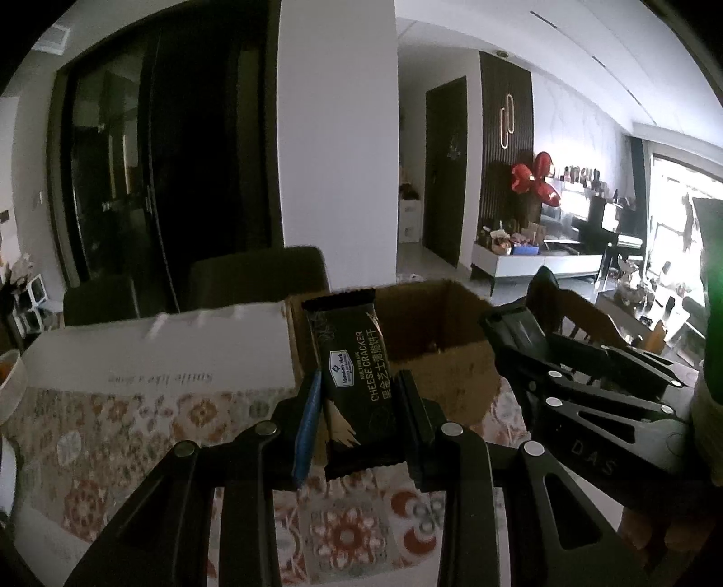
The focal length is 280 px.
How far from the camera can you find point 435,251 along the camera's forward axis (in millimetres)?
3268

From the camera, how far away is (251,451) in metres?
0.07

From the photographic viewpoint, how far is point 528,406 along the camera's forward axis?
0.11 m

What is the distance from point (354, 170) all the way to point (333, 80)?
488 millimetres

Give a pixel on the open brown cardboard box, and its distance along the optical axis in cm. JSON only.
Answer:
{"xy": [452, 361], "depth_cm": 24.1}

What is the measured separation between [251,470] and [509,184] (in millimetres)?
2835

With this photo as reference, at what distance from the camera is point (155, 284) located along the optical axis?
134.0 cm

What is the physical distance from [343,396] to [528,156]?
297.4 cm

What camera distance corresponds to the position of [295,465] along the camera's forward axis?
6.9 centimetres

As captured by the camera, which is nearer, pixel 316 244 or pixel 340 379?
pixel 340 379

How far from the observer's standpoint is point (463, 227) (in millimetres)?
2576

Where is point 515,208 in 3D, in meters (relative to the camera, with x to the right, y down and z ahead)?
(1.542, -0.970, 2.294)

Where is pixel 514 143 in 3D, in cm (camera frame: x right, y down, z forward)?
(146.8, -153.1, 197.0)

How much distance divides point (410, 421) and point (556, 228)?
3.34m

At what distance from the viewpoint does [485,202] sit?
224.4 centimetres

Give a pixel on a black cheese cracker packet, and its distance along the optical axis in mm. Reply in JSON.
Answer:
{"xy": [351, 383], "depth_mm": 117}

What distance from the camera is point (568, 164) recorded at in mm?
2153

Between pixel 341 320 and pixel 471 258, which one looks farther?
pixel 471 258

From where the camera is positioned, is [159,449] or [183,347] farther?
[183,347]
